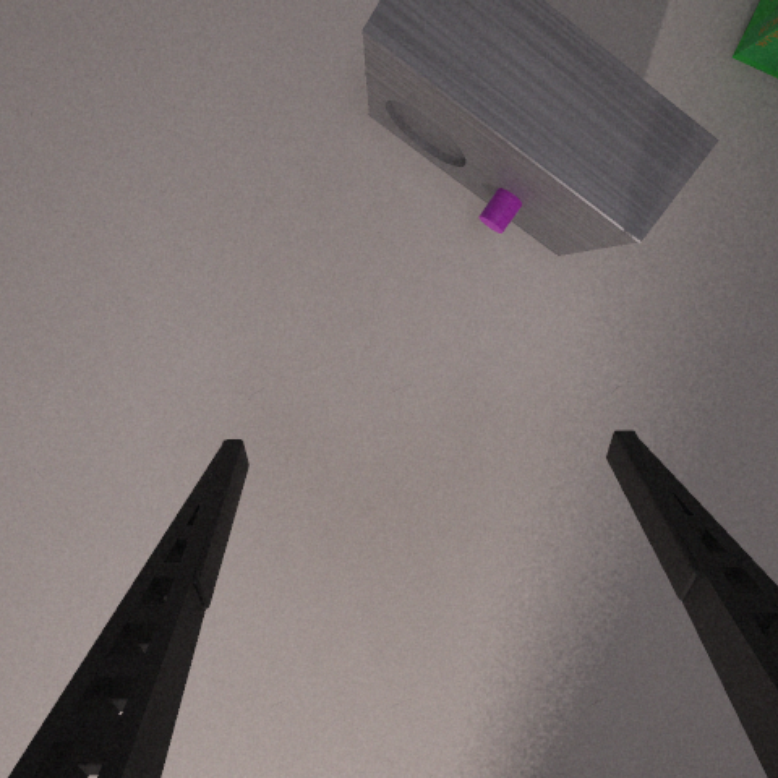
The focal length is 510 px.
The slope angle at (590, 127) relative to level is 0 deg.
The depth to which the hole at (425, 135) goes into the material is 0.003 m.
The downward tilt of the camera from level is 79 deg.
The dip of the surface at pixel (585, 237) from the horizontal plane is 90 deg.
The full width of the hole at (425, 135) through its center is 0.037 m.
